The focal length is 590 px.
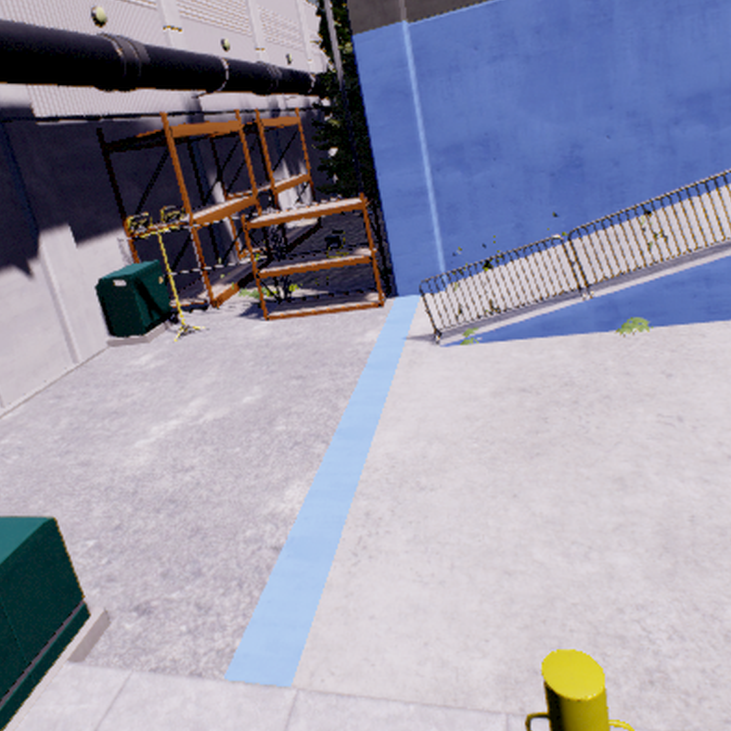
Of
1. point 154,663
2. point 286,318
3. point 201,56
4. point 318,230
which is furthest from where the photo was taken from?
point 318,230

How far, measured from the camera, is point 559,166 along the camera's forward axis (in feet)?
36.8

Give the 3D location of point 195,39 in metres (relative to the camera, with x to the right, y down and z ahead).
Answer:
(-5.71, -10.92, 18.29)

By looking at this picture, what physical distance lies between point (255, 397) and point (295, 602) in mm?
4328

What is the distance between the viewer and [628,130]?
10.8 m

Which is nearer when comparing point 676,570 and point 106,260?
point 676,570

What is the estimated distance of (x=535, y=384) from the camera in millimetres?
7622

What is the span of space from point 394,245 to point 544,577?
8.13 meters

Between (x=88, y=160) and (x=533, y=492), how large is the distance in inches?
475

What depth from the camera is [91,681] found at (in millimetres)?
4205

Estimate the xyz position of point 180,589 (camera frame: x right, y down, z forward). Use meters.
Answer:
(-1.64, 1.91, 5.18)

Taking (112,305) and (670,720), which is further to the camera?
(112,305)

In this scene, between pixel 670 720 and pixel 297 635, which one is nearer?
pixel 670 720

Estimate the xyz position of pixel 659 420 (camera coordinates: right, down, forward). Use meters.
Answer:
(2.85, 0.49, 6.48)

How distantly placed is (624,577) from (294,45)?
30599 millimetres

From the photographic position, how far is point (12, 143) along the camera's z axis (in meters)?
10.2

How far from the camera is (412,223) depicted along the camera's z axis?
1157 cm

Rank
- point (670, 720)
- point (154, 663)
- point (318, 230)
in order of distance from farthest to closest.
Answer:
point (318, 230), point (154, 663), point (670, 720)

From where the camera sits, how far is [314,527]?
18.5ft

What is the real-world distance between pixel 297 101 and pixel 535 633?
95.1 feet

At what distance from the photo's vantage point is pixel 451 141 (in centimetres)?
1131

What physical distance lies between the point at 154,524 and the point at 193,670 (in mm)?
2076

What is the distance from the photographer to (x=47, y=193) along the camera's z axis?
36.3 feet
